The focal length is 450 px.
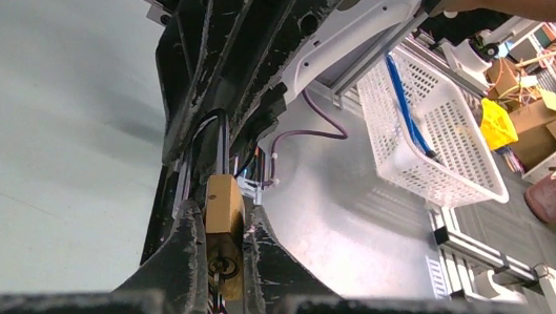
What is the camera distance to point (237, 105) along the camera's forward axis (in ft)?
0.615

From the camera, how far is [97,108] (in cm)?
54.6

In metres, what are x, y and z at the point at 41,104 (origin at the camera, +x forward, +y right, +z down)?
(0.500, -0.275, -0.061)

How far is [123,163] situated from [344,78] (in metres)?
0.513

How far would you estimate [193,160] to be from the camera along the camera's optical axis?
180mm

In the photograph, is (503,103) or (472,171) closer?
(472,171)

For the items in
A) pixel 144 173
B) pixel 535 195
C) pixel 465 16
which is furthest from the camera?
pixel 535 195

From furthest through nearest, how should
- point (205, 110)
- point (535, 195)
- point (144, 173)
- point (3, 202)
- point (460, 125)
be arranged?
point (535, 195) → point (460, 125) → point (144, 173) → point (3, 202) → point (205, 110)

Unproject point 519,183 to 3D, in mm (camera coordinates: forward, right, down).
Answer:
(3584, 1811, 198)

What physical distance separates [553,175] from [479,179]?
2.879 metres

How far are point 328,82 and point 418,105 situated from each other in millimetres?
281

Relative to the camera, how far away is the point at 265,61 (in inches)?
7.56

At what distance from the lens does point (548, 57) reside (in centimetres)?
421.1

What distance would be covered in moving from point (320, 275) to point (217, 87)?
0.474m

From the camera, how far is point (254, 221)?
11.9cm

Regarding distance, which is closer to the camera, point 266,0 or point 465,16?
point 266,0

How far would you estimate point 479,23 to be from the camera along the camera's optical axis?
1.327m

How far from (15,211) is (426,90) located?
0.892m

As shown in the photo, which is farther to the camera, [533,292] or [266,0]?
[533,292]

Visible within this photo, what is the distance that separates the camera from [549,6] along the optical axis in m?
1.089

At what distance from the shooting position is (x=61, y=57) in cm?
55.8

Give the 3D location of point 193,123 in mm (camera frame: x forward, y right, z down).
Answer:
(182, -35, -14)

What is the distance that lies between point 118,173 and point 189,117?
367mm
